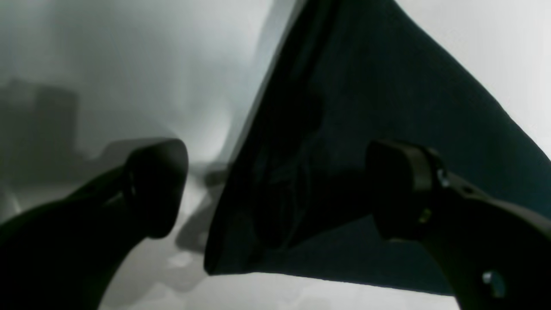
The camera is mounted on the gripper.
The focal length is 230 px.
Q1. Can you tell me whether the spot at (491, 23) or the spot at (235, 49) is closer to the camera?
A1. the spot at (235, 49)

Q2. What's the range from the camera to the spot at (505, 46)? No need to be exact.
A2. 16 cm

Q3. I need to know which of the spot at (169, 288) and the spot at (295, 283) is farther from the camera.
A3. the spot at (295, 283)

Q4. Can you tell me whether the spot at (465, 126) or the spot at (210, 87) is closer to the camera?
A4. the spot at (210, 87)

